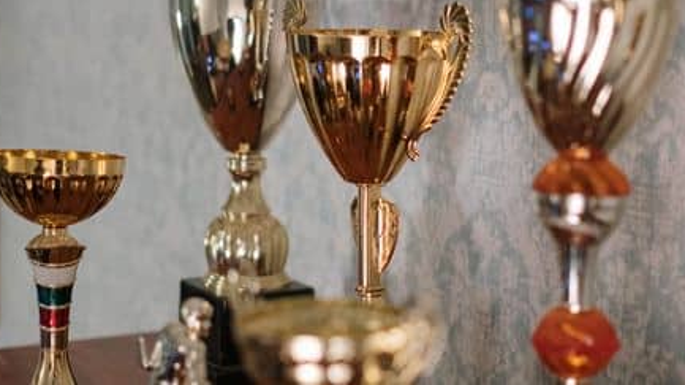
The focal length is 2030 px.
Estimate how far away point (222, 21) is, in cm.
184.3
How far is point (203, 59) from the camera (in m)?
1.850
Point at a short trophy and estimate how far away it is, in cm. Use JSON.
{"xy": [242, 127], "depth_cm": 186.9}
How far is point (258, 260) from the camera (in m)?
1.862
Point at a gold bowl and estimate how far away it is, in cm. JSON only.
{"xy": [333, 343], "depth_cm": 127.3}
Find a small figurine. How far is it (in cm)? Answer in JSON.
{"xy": [181, 347], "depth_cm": 141.1}
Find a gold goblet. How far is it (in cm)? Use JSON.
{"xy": [374, 110], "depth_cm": 161.9}
